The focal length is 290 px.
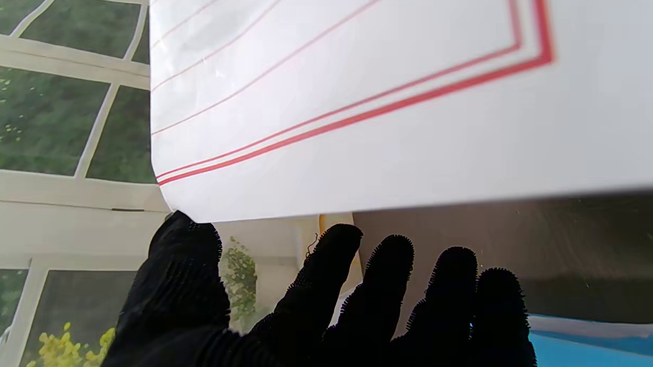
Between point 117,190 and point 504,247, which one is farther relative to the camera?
point 117,190

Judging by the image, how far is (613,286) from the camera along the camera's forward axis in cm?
15.6

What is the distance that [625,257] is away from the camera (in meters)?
0.152

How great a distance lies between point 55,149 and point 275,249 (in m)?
0.345

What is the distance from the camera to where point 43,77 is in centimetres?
46.4

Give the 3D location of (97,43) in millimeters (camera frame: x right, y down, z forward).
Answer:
(-427, -261, 541)

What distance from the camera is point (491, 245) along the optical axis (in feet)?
0.768

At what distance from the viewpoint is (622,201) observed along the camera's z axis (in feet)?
0.508

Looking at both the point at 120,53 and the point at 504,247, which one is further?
the point at 120,53

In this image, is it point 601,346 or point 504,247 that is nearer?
point 601,346

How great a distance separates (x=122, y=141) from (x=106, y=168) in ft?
0.172

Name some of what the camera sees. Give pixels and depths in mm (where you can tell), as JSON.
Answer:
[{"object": "blue box", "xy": [603, 346], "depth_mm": 116}, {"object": "sheet", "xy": [362, 95]}]

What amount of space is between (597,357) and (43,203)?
0.538m

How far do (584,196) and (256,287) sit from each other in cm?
37.6

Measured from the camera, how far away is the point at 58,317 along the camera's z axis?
1.015 ft

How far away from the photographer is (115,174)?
41.9 cm

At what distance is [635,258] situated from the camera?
0.148m

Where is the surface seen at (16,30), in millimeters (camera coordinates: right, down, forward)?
(-540, -267, 498)
